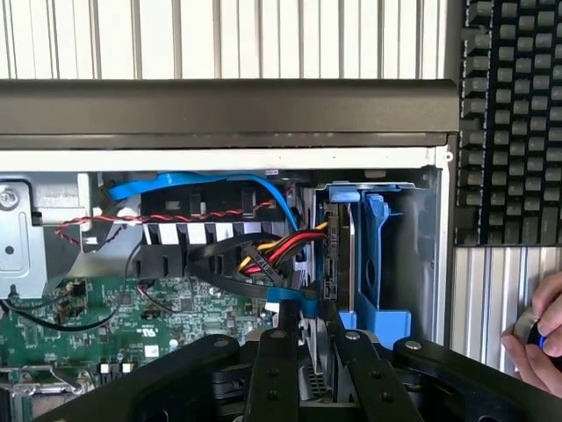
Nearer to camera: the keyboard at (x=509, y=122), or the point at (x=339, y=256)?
the point at (x=339, y=256)

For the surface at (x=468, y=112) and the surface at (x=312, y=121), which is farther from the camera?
the surface at (x=468, y=112)

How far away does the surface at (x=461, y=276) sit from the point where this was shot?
37.2 cm

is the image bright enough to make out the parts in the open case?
Yes, it's well lit and the parts inside the case are easy to make out.

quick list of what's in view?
An open computer case with a green circuit board, cables and blue plastic parts, plus a black keyboard, a person's hand and the black gripper.

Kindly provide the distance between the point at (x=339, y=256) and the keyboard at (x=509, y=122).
24.8 cm

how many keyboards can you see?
Just one

